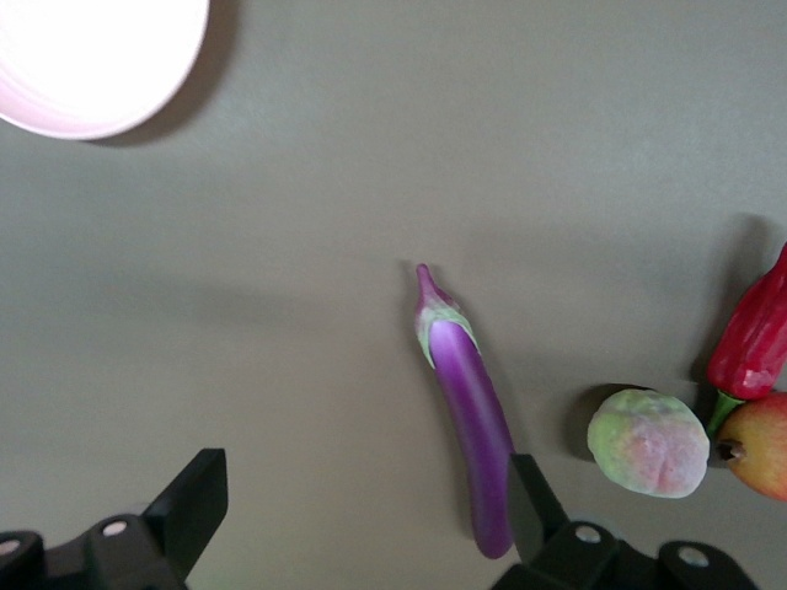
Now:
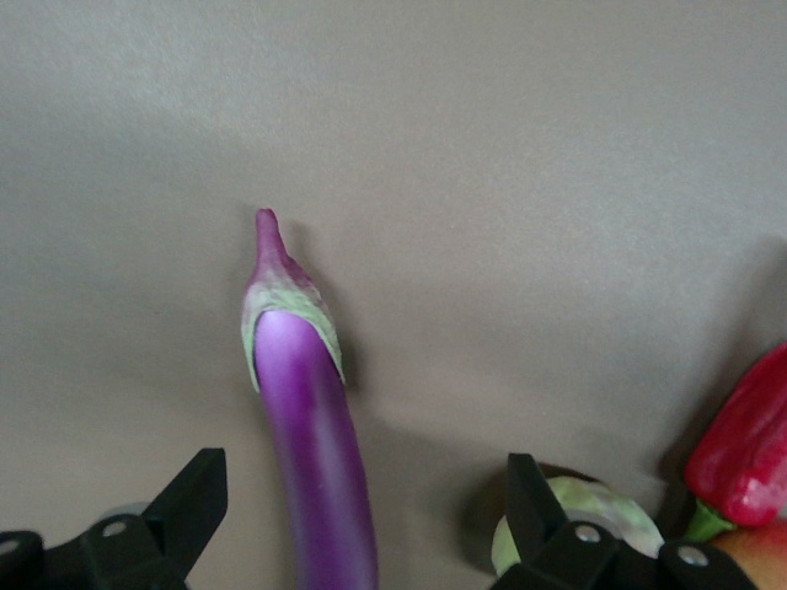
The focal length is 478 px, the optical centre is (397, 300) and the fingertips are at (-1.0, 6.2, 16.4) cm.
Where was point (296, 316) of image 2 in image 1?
[451, 322]
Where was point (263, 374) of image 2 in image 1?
[436, 358]
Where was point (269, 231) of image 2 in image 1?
[426, 276]
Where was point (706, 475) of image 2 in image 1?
[720, 372]
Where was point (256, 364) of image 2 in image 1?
[431, 353]
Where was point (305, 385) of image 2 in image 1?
[461, 360]
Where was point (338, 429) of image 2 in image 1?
[482, 382]
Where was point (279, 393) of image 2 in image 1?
[447, 368]
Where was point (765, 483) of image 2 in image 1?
[757, 371]
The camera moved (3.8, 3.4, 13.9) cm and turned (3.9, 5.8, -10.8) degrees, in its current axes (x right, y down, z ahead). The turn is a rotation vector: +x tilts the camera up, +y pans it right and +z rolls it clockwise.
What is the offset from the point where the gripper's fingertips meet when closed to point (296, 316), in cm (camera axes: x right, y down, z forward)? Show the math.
Same point in image 1: (451, 322)
Lens distortion: small
With the camera's turn undone = (451, 322) rotated by (-3.9, -5.8, 10.8) degrees = (395, 360)
Parallax in x = 395 - 296 = 99 px
Pixels from centre = 395 - 397 = -2 px
Depth = (focal length * move right - pixels from centre * move ahead) / parallax = (478 * 3.8 - (-2) * 13.9) / 99 = (1816.4 - (-27.8)) / 99 = 1844.2 / 99 = 18.6 cm
Right of the camera = (x - centre x) * depth / focal length = (296 - 397) * 18.6 / 478 = -3.9 cm
Down from the camera = (y - centre y) * depth / focal length = (316 - 300) * 18.6 / 478 = 0.6 cm
From the fingertips = (right, down, depth) - fingertips = (-3.9, 0.6, 18.6) - (-1.0, 6.2, 16.4) = (-2.9, -5.6, 2.2) cm
Is that point where the fingertips would close? no
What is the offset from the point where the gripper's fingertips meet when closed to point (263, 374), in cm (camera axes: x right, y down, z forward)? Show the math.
Same point in image 1: (436, 358)
Lens distortion: small
With the camera's turn undone = (436, 358) rotated by (-3.9, -5.8, 10.8) degrees = (373, 393)
Parallax in x = 373 - 263 = 110 px
Pixels from centre = 373 - 397 = -24 px
Depth = (focal length * move right - pixels from centre * move ahead) / parallax = (478 * 3.8 - (-24) * 13.9) / 110 = (1816.4 - (-333.6)) / 110 = 2150 / 110 = 19.5 cm
Right of the camera = (x - centre x) * depth / focal length = (263 - 397) * 19.5 / 478 = -5.5 cm
Down from the camera = (y - centre y) * depth / focal length = (374 - 300) * 19.5 / 478 = 3.0 cm
From the fingertips = (right, down, depth) - fingertips = (-5.5, 3.0, 19.5) - (-1.0, 6.2, 16.4) = (-4.5, -3.2, 3.1) cm
Is that point where the fingertips would close? no
